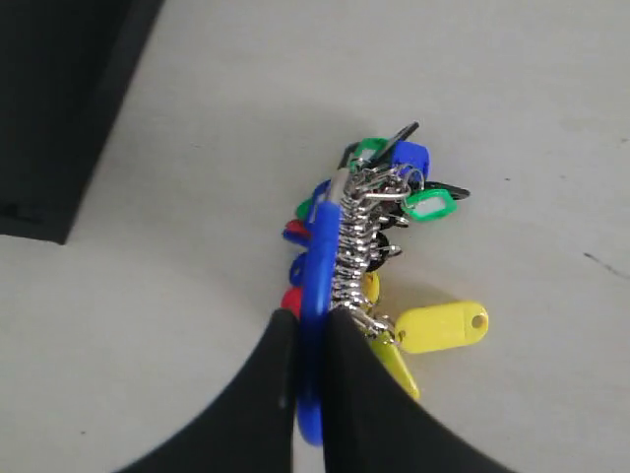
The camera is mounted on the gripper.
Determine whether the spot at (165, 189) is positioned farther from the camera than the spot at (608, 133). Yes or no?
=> Yes
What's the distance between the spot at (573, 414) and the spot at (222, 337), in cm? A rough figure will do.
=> About 18 cm
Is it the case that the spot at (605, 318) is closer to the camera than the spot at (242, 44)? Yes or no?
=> Yes
